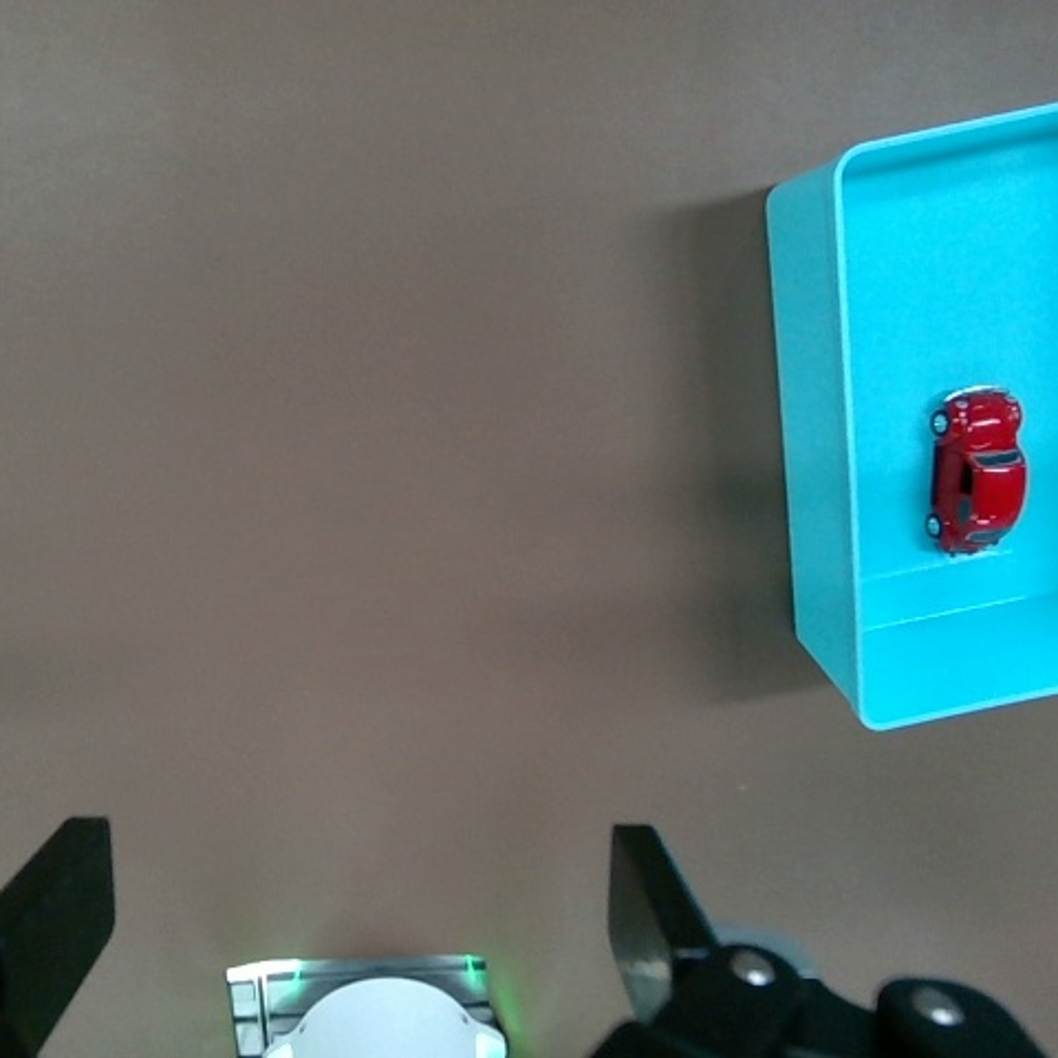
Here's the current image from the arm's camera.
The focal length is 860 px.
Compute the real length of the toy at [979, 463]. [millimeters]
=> Around 107 mm, longest side.
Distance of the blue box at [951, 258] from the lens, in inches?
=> About 20.3 in from the camera.
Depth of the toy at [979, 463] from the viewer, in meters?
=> I'd estimate 0.522 m.
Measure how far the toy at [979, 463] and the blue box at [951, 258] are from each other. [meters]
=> That's roughly 0.127 m.
